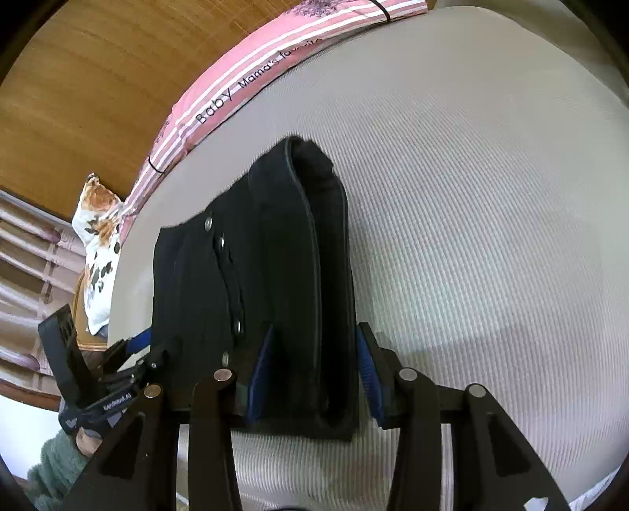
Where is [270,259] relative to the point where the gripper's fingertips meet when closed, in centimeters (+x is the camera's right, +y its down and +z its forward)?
(-2.4, -4.0, 0.4)

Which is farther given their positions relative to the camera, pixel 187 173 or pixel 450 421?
pixel 187 173

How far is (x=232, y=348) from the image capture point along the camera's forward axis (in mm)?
153

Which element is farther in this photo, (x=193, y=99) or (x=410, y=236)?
(x=193, y=99)

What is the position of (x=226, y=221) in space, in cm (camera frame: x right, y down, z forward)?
(-6.3, -3.3, 17.0)

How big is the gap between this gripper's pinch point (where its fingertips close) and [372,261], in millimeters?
55

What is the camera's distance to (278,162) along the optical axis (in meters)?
0.13

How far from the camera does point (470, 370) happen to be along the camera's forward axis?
0.303 feet

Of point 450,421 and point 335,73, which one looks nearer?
point 450,421

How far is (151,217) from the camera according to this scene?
472mm

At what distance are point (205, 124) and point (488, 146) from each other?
463 millimetres

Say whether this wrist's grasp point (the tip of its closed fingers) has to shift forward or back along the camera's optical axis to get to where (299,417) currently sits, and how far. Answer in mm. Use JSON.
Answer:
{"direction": "back", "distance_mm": 21}

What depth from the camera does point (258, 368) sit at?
0.08 meters

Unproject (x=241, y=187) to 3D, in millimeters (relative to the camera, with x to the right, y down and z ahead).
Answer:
(-50, -56, 163)

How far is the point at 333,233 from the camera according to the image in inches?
5.09

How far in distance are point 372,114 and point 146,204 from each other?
632 millimetres

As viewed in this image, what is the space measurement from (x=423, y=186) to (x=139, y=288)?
19.98 inches

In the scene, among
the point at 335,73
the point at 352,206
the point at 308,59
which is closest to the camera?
the point at 352,206

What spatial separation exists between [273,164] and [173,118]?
443 millimetres

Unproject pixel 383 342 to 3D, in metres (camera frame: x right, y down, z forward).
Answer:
(0.038, 0.041, 0.123)

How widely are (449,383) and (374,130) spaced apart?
190 millimetres

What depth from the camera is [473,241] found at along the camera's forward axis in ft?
0.36

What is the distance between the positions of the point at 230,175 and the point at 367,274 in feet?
0.77

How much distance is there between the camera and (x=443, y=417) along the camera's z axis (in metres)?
0.06

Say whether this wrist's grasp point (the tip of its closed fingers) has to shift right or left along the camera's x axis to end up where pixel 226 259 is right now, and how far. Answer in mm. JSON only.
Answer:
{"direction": "left", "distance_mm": 62}

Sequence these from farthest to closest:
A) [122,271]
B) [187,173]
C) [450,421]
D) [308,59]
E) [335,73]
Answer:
1. [122,271]
2. [187,173]
3. [308,59]
4. [335,73]
5. [450,421]

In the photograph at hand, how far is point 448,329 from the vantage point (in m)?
0.11
